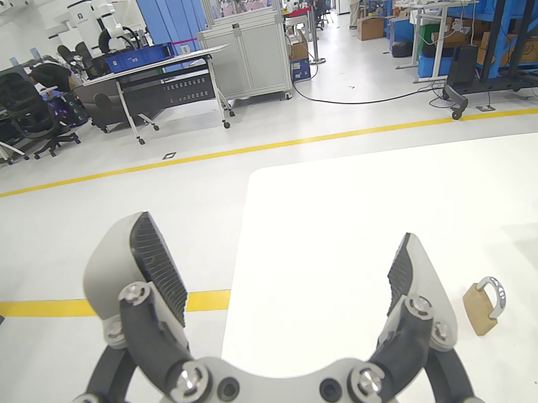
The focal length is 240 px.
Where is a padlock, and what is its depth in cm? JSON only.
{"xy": [482, 314], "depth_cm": 23.2}
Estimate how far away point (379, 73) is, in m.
3.174
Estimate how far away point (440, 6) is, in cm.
221.8
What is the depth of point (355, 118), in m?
2.280
